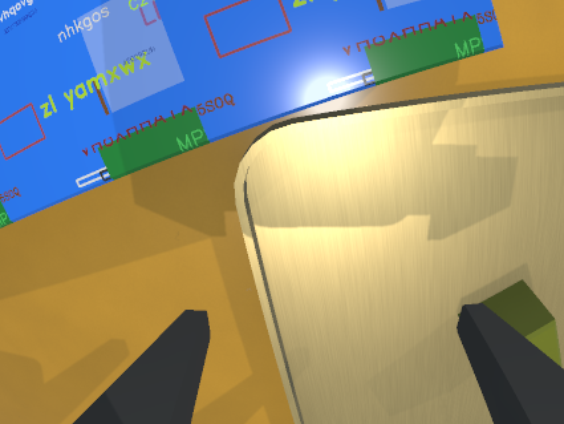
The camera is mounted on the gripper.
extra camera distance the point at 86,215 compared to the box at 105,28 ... 0.076 m
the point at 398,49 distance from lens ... 0.063 m
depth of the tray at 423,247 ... 0.136 m
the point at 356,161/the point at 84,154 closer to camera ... The point at 84,154
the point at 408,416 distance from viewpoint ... 0.172 m
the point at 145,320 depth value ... 0.157 m
